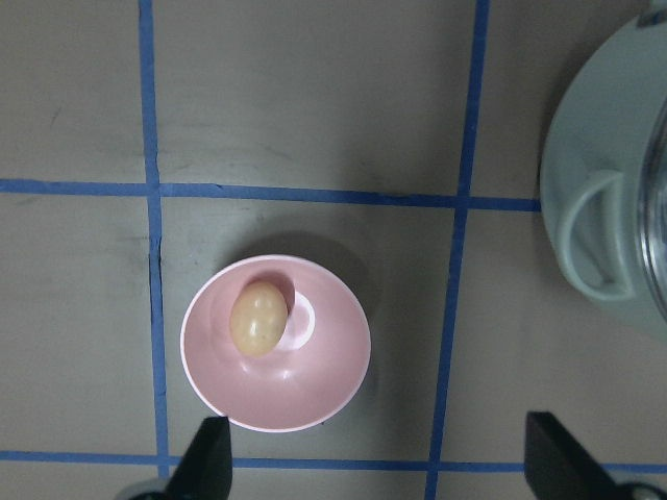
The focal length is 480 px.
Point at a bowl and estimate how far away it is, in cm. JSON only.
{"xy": [293, 388], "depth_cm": 38.2}
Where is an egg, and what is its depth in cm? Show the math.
Pixel: (257, 318)
Opposite edges: (258, 281), (258, 355)
Size in the image = 355 - 281 = 74 px
Actual size ≈ 5.5 cm
Distance from the camera = focal length · actual size / size in the image = 480 · 5.5 / 74 = 35.7 cm
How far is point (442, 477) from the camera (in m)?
0.43
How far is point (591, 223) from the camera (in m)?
0.30
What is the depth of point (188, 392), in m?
0.41
